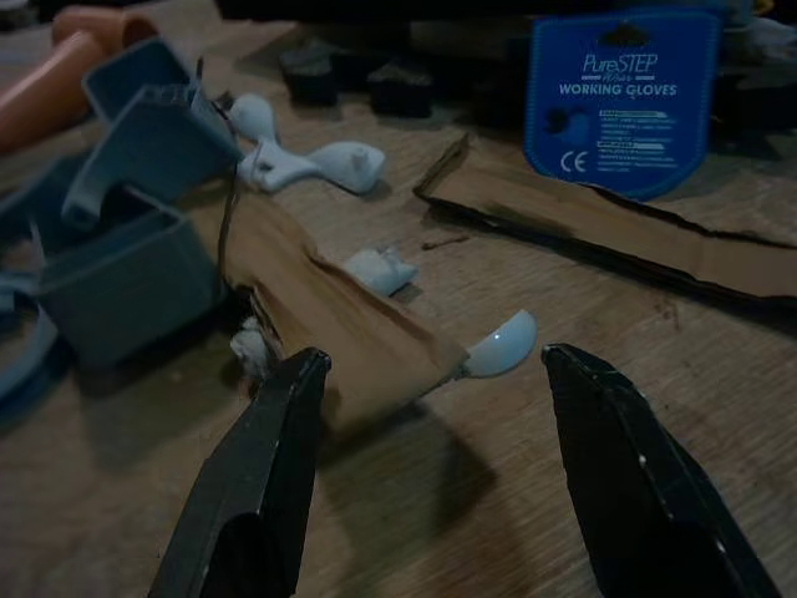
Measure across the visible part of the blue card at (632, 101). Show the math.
Physical size ≈ 6.8 cm
Edges: (528, 94), (708, 107)
Size in the image = √((708 - 528)² + (107 - 94)²) = 180 px
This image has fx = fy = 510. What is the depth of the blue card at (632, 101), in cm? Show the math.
Distance = focal length · physical size / size in the image = 510 · 6.8 / 180 = 19.3 cm
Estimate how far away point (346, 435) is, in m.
0.126
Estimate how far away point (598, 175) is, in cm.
20.1
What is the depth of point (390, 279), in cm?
16.5
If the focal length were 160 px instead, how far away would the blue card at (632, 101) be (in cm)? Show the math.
Distance = focal length · physical size / size in the image = 160 · 6.8 / 180 = 6.0 cm
